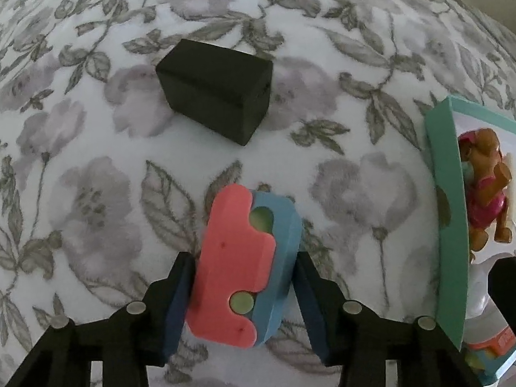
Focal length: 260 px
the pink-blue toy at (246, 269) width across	41 mm
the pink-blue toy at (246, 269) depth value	104 mm
